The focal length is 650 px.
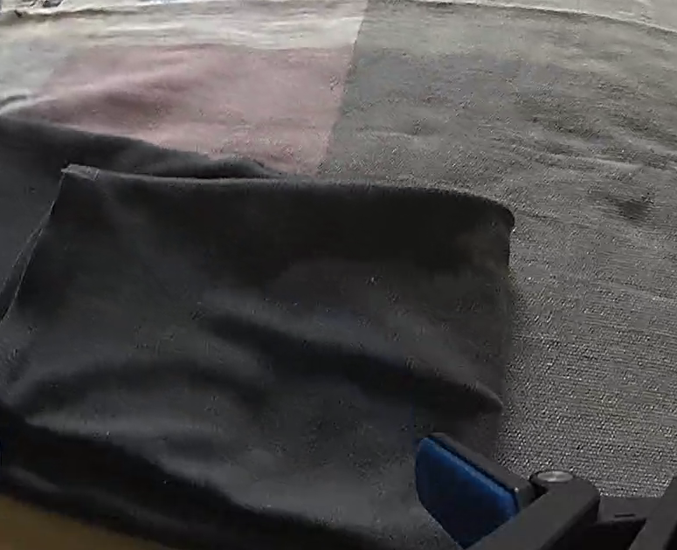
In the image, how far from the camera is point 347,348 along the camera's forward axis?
0.204 metres

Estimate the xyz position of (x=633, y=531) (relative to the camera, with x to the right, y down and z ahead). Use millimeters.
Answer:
(46, 37, 86)

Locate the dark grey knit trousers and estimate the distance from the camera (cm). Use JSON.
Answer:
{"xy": [233, 330], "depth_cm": 21.0}

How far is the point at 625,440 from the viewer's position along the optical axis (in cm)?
20.5

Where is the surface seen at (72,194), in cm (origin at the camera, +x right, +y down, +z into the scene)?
(-10.2, -3.2, 23.6)

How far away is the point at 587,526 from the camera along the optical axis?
8.7 cm

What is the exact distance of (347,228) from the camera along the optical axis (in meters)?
0.224

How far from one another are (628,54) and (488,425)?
9.37 inches

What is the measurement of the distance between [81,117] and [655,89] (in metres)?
0.301

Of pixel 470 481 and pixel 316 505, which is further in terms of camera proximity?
pixel 316 505

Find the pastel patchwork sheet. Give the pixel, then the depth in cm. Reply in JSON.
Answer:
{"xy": [539, 51], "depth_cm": 32.7}

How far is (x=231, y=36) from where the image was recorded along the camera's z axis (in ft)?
1.144

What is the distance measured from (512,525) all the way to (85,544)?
0.529ft

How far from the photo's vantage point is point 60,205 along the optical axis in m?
0.235

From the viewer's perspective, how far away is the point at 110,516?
0.623ft

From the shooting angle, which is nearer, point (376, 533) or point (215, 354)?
point (376, 533)

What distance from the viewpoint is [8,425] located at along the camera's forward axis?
0.195m

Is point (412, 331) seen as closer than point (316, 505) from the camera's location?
No

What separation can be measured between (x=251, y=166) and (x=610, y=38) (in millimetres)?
227
